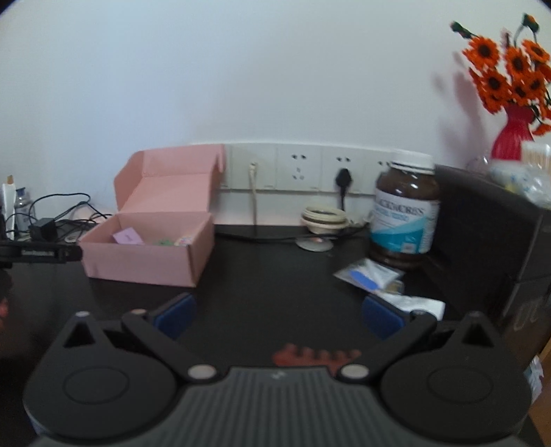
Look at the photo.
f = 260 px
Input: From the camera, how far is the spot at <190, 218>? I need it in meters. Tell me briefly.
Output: The distance from the camera to the spot at <190, 218> is 0.380 meters.
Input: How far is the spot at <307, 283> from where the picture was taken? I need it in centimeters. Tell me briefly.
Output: The spot at <307, 283> is at a depth of 31.2 centimeters.
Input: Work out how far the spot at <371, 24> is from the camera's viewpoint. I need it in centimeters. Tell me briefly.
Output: The depth of the spot at <371, 24> is 37.9 centimeters.
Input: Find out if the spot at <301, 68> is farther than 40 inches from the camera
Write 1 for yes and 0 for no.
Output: 0
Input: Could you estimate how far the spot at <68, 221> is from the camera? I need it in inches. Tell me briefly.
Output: Looking through the camera, the spot at <68, 221> is about 19.4 inches away.
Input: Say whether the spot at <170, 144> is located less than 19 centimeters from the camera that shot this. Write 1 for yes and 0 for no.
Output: 0
